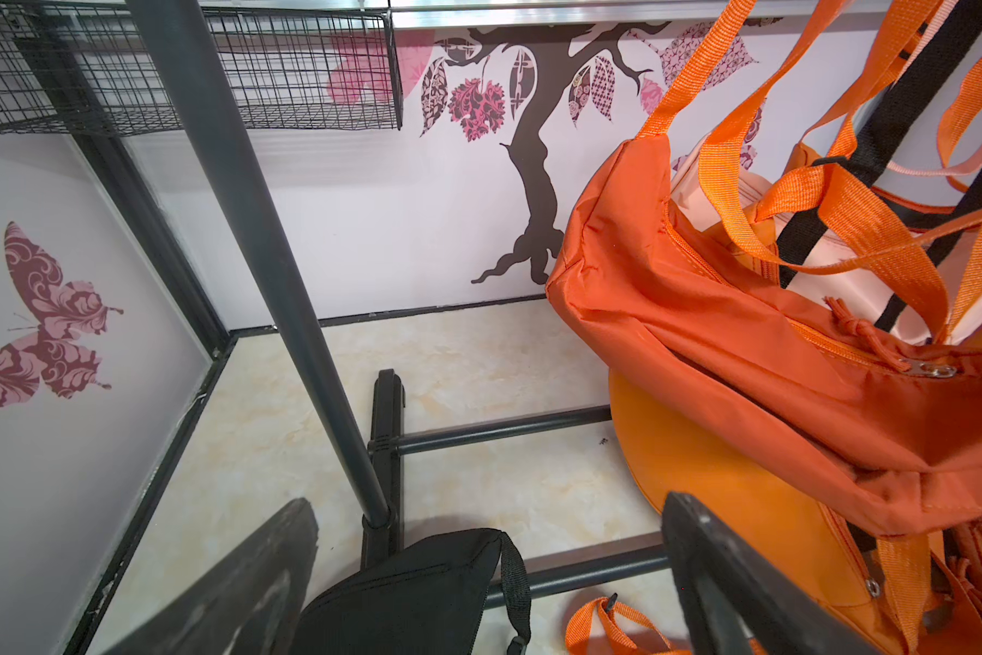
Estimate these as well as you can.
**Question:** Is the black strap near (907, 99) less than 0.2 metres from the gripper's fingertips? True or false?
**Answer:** false

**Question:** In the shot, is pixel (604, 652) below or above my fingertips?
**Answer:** Pixel (604, 652) appears below the fingertips in the shot.

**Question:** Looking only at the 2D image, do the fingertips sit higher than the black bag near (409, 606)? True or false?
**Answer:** True.

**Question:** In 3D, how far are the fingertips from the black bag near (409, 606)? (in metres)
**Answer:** That's about 0.275 metres.

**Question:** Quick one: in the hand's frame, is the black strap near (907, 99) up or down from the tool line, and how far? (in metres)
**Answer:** It's 0.097 metres up.

